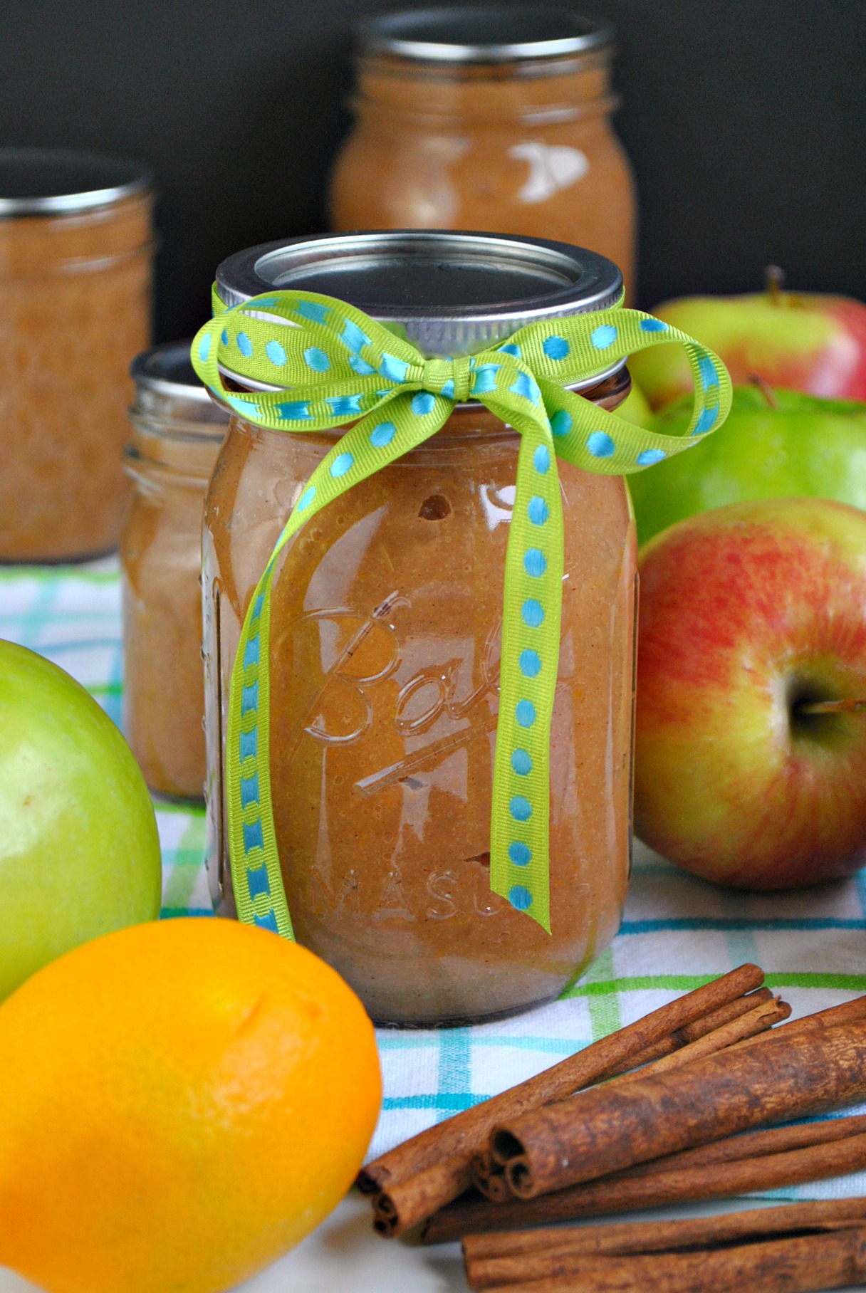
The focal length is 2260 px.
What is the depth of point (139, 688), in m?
0.50
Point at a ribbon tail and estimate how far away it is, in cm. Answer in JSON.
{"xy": [256, 660], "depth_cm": 39.8}
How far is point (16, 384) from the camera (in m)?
0.64
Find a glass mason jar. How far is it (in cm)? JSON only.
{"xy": [423, 654], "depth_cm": 39.6}
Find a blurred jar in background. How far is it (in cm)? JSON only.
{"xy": [167, 570], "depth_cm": 48.4}
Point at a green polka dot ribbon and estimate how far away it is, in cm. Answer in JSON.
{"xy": [384, 431], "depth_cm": 38.0}
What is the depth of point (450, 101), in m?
0.64
